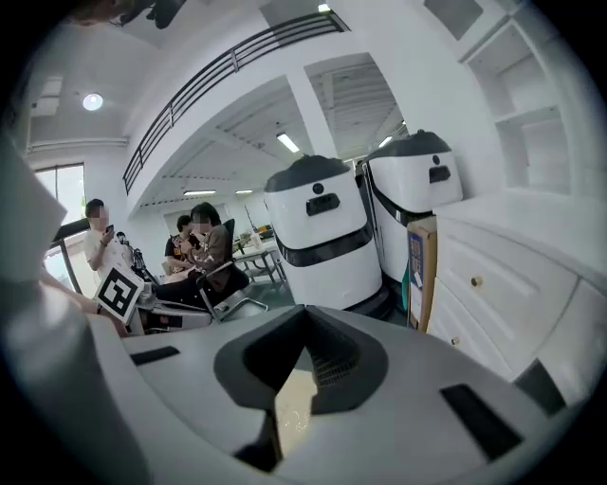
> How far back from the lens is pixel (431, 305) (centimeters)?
Somewhere near 43.2 centimeters.
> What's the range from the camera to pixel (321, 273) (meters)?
About 0.728 meters.
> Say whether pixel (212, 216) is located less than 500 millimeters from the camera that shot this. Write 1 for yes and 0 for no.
0
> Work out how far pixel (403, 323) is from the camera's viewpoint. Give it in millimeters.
I'd estimate 726 millimeters.
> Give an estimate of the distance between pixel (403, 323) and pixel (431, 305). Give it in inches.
16.7 inches
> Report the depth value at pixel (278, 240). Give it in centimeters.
Roughly 79.2 centimeters.
